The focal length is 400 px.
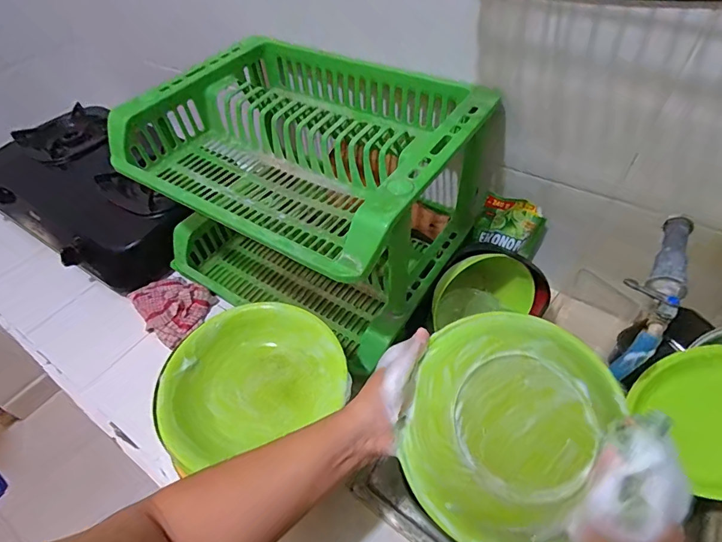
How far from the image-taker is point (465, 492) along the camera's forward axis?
1.152 ft

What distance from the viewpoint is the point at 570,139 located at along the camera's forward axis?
566 millimetres

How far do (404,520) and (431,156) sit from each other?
46.4 cm

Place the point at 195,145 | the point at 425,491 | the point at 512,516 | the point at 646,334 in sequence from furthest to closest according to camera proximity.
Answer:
the point at 195,145 → the point at 646,334 → the point at 425,491 → the point at 512,516

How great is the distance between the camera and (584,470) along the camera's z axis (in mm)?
342

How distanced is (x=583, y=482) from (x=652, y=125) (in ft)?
1.399

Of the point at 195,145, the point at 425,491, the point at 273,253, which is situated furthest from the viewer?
the point at 273,253

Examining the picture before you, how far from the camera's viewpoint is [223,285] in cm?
78.5

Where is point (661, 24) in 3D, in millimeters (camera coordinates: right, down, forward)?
(322, -265, 434)

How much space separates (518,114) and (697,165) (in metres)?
0.227

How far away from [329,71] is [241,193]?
0.278 meters

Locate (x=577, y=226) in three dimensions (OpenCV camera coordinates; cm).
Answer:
(37.8, -7.7, 70.6)

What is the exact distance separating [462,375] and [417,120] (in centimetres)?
44.7

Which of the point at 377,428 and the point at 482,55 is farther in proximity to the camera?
the point at 482,55

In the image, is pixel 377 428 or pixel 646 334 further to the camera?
pixel 646 334

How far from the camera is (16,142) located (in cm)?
101.5

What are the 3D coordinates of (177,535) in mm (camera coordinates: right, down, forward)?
(-146, 211, 322)

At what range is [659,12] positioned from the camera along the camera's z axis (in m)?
0.429

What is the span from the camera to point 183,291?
0.759 m

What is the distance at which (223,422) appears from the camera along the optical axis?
0.485 m

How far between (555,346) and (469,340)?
80 millimetres

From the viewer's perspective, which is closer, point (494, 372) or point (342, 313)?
point (494, 372)

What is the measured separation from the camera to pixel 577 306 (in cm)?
70.9
